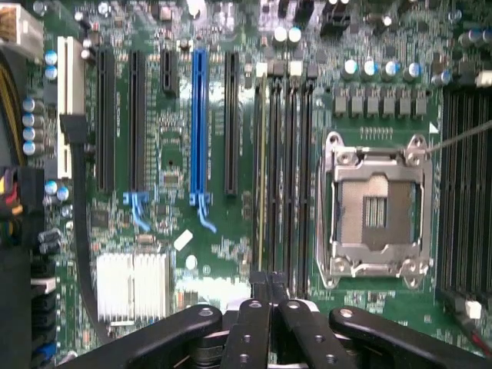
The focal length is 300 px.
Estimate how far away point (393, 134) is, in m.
0.20
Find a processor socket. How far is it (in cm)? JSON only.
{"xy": [374, 190], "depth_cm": 19.8}
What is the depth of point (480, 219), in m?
0.20
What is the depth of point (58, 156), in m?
0.20
